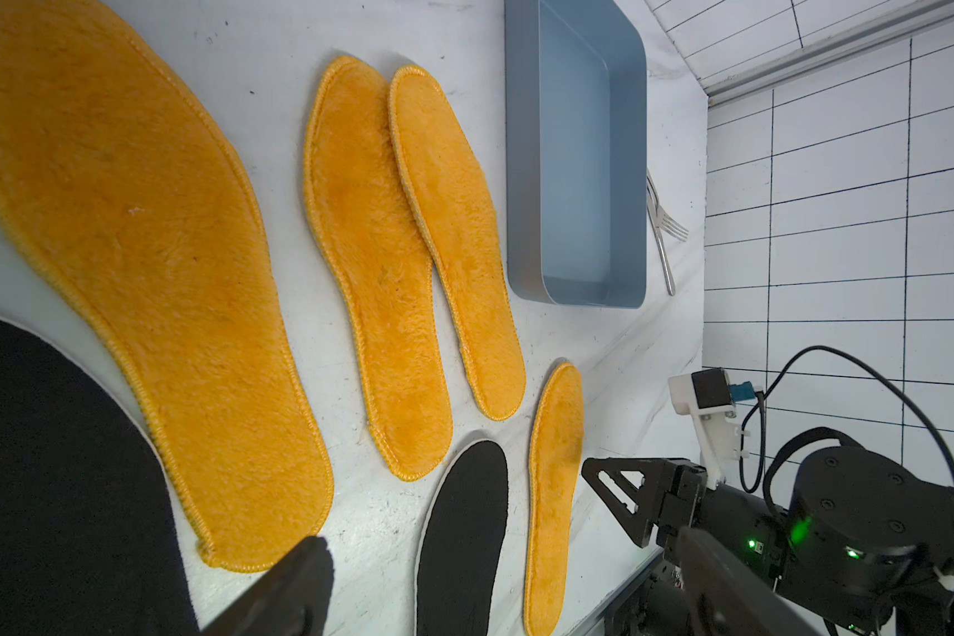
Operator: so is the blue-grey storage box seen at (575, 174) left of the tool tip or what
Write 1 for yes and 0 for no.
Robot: 0
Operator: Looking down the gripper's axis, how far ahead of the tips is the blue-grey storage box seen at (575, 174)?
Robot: 35.3 centimetres
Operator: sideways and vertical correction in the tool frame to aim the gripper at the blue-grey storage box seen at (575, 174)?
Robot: 8.8 centimetres to the right / 5.1 centimetres up
